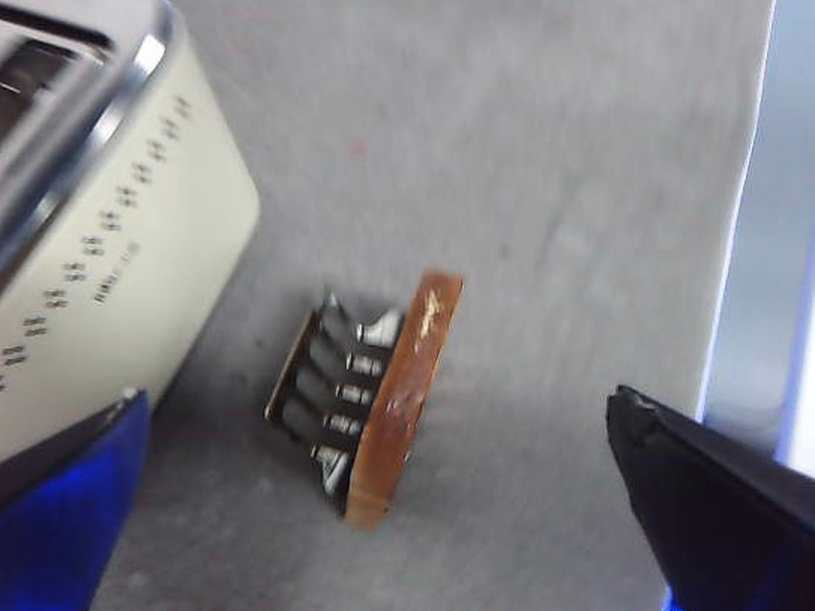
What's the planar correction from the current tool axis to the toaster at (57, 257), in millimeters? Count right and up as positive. -133, -21
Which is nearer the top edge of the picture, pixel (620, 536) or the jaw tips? the jaw tips
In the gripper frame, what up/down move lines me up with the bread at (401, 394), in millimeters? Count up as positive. -67
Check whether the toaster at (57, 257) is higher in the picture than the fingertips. yes
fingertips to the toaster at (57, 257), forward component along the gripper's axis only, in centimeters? 15.9
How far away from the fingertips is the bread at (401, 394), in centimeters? 14.6
